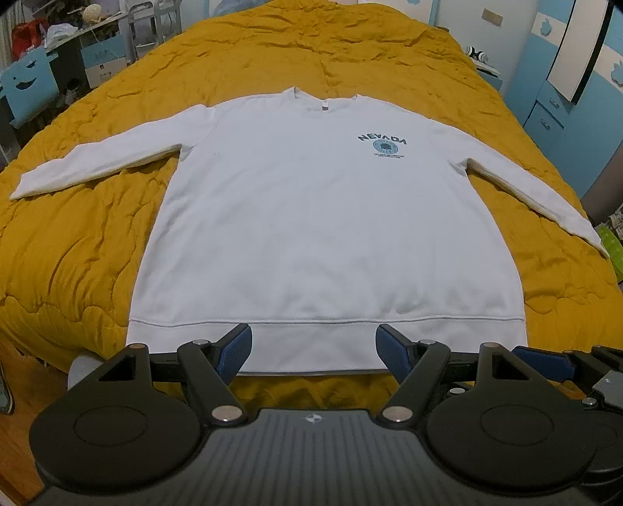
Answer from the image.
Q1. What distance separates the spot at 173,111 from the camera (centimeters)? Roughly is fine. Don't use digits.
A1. Fifty-eight centimetres

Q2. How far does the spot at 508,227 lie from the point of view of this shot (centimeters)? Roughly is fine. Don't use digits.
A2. Forty-one centimetres

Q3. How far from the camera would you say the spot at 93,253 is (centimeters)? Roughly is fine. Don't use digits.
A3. Thirty-five centimetres

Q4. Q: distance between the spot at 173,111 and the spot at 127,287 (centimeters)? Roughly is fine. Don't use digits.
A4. Forty-eight centimetres

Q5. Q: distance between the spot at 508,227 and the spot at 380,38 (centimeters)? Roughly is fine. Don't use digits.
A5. One hundred twenty-one centimetres

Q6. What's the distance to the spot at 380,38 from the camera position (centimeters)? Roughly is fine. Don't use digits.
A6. One hundred eight centimetres

